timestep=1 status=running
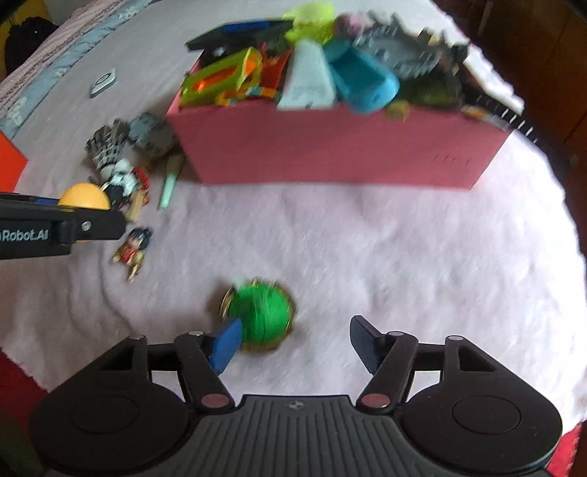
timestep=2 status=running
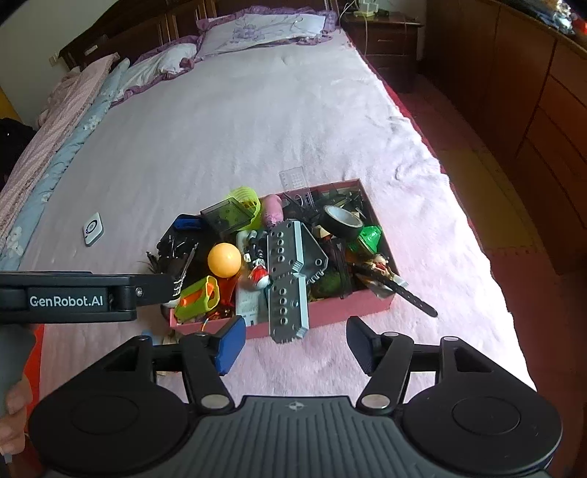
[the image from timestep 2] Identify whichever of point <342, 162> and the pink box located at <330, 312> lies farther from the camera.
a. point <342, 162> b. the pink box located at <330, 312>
a
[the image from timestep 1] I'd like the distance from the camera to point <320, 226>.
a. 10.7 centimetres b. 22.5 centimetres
b
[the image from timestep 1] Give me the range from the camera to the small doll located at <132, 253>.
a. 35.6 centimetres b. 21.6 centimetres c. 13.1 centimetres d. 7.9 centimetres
b
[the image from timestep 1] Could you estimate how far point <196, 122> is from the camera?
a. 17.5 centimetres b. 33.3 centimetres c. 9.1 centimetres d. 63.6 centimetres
a
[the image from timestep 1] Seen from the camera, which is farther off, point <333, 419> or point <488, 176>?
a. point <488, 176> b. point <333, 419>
a
